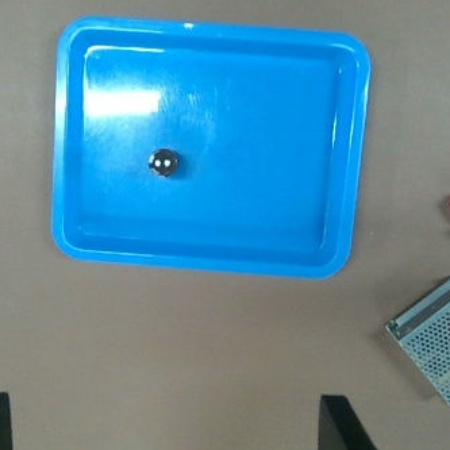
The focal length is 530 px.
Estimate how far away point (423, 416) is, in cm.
63.7
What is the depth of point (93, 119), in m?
0.596
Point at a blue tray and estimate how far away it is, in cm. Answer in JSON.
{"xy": [261, 99], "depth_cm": 58.7}
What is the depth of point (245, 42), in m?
0.555
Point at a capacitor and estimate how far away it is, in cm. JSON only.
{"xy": [165, 164], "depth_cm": 55.0}
